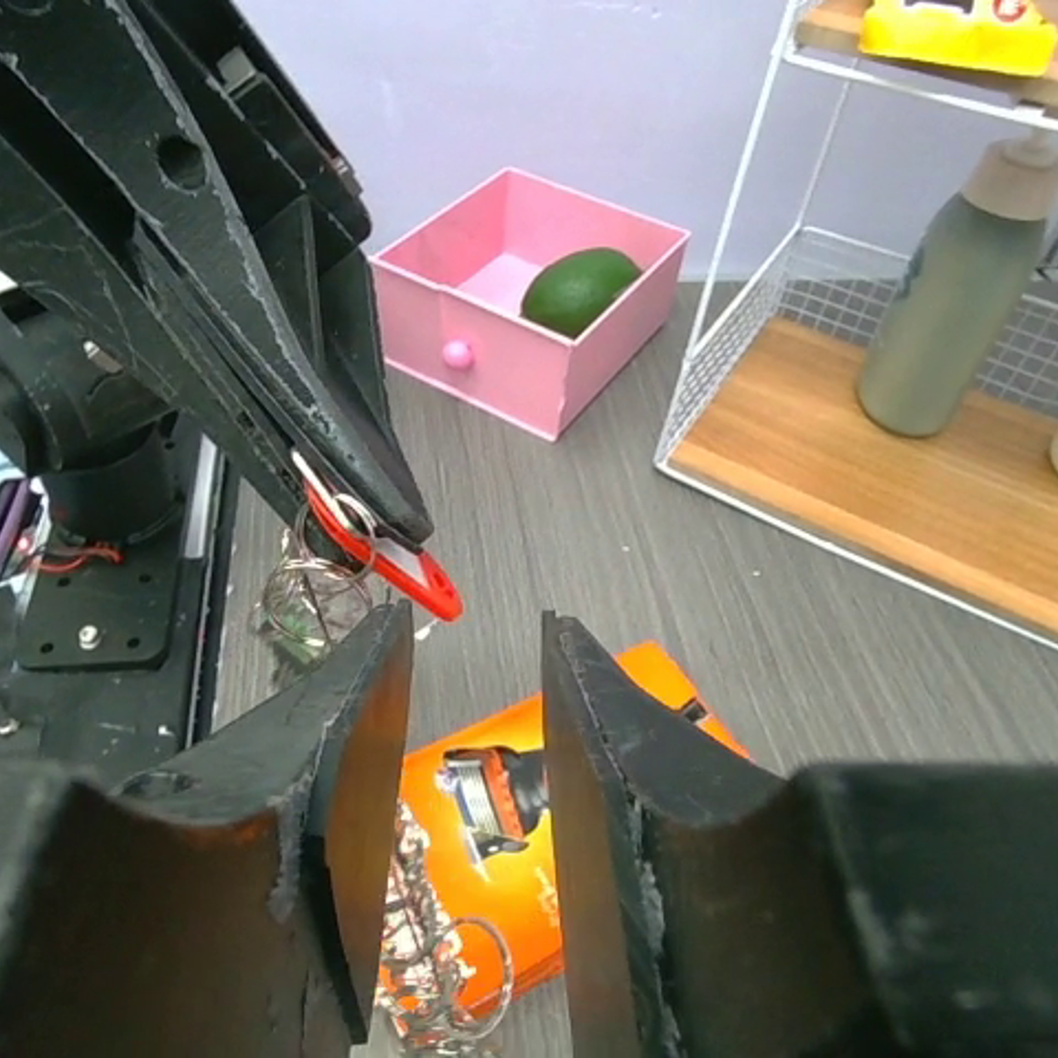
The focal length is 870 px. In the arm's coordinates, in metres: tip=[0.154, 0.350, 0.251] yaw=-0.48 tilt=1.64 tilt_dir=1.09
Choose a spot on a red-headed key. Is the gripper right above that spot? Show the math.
Red-headed key: pixel (415, 578)
Going straight down, the gripper lands at: (440, 1000)
Offset right in the image ≈ -0.010 m
Offset up in the image ≈ 0.022 m
Image right, in the arm's axes = (cos(yaw), sin(yaw)) = (cos(-0.48), sin(-0.48)) = (0.887, -0.462)
Image up, in the arm's axes = (-sin(yaw), cos(yaw)) = (0.462, 0.887)
Move = offset right × image right + offset up × image up = -0.010 × (0.887, -0.462) + 0.022 × (0.462, 0.887) = (0.001, 0.024) m
New position = tip + move = (0.154, 0.350) + (0.001, 0.024) = (0.155, 0.374) m
Length of the move = √(0.001² + 0.024²) = 0.024 m
Lined up (within 0.02 m)? 0.024 ≥ 0.02, so no
